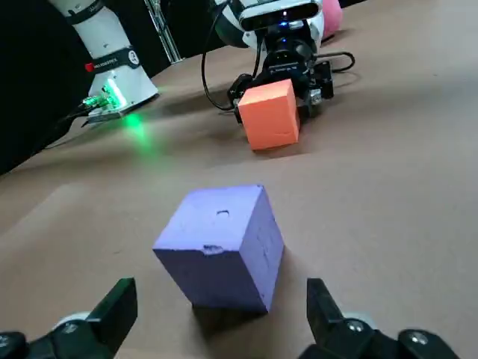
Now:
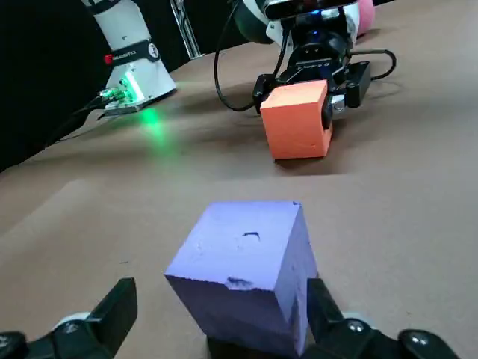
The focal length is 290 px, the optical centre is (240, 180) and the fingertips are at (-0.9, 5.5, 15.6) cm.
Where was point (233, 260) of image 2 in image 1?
[207, 232]
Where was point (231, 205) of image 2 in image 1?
[206, 189]
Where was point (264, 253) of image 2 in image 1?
[232, 225]
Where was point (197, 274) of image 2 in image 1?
[179, 246]
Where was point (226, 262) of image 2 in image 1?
[202, 234]
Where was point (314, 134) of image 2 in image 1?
[286, 124]
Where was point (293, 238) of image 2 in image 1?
[257, 212]
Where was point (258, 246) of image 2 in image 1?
[227, 220]
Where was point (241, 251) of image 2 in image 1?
[214, 225]
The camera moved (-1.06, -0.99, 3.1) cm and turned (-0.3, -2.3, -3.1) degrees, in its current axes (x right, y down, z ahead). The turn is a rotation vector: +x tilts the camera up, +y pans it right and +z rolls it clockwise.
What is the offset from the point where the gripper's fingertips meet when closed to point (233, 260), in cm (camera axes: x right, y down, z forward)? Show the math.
In image 1: (207, 232)
Lens distortion: small
With the camera's turn undone = (207, 232) rotated by (0.3, 2.3, 3.1) degrees = (216, 229)
Disparity in y = 229 − 260 = -31 px
Pixels from centre = 229 − 180 = 49 px
Depth = (focal length × move down − pixels from centre × move ahead) ÷ disparity = (290 × (-0.99) − 49 × 3.1) ÷ (-31) = (-287.1 − 151.9) ÷ (-31) = -439 ÷ (-31) = 14.2 cm
Right of the camera = (x − centre x) × depth ÷ focal length = (233 − 240) × 14.2 ÷ 290 = -0.3 cm
Down from the camera = (y − centre y) × depth ÷ focal length = (260 − 180) × 14.2 ÷ 290 = 3.9 cm
Offset = (right, down, depth) − fingertips = (-0.3, 3.9, 14.2) − (-0.9, 5.5, 15.6) = (0.6, -1.6, -1.4) cm
Between the fingers? maybe
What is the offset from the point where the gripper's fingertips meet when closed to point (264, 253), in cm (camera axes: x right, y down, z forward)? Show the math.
In image 1: (232, 225)
Lens distortion: small
With the camera's turn undone = (232, 225) rotated by (0.3, 2.3, 3.1) degrees = (241, 223)
Disparity in y = 223 − 253 = -30 px
Pixels from centre = 223 − 180 = 43 px
Depth = (focal length × move down − pixels from centre × move ahead) ÷ disparity = (290 × (-0.99) − 43 × 3.1) ÷ (-30) = (-287.1 − 133.3) ÷ (-30) = -420.4 ÷ (-30) = 14.0 cm
Right of the camera = (x − centre x) × depth ÷ focal length = (264 − 240) × 14.0 ÷ 290 = 1.2 cm
Down from the camera = (y − centre y) × depth ÷ focal length = (253 − 180) × 14.0 ÷ 290 = 3.5 cm
Offset = (right, down, depth) − fingertips = (1.2, 3.5, 14.0) − (-0.9, 5.5, 15.6) = (2.1, -2.0, -1.6) cm
Between the fingers? no
